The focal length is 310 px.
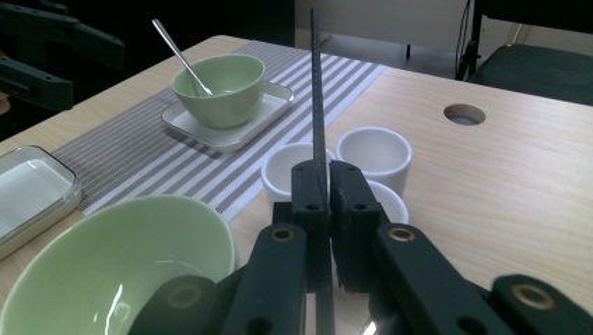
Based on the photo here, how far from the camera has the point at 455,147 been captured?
34.8 cm

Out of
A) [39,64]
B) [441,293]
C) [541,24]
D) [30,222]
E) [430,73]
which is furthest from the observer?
[430,73]

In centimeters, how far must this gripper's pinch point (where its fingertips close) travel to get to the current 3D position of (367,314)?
16.0

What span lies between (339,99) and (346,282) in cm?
39.1

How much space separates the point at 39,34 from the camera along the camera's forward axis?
24.7 centimetres

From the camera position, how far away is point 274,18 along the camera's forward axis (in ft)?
4.406

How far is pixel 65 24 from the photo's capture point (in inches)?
9.89

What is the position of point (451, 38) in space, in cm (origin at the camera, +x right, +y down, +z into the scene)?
(73.7, -61.1, 143.5)

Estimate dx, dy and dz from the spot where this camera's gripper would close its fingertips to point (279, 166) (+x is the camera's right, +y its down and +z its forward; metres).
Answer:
(-0.024, -0.006, 0.161)

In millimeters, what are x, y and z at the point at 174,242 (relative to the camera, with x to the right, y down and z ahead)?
(-93, 58, 231)

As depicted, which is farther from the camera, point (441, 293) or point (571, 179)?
point (571, 179)

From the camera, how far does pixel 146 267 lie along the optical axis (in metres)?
0.229

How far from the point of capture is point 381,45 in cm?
203.8

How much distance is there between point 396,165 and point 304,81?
0.276 metres

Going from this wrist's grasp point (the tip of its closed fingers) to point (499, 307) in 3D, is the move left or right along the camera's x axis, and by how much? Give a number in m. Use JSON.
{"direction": "right", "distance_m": 0.028}

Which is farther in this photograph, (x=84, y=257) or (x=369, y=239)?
(x=84, y=257)

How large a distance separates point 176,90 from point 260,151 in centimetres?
13.3

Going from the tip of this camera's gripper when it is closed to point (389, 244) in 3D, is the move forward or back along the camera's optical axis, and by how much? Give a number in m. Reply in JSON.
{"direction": "back", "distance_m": 0.046}

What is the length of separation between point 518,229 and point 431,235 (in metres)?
0.075

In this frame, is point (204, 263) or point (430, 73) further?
point (430, 73)

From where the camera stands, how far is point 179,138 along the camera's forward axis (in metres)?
0.411

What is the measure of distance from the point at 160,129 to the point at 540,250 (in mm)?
453

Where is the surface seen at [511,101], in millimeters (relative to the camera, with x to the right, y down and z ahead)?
(288, -88, 403)

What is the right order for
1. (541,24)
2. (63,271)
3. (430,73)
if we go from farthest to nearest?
(430,73)
(541,24)
(63,271)

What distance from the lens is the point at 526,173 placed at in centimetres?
30.9

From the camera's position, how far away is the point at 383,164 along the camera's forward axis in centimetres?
28.1

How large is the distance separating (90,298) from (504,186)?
1.201 feet
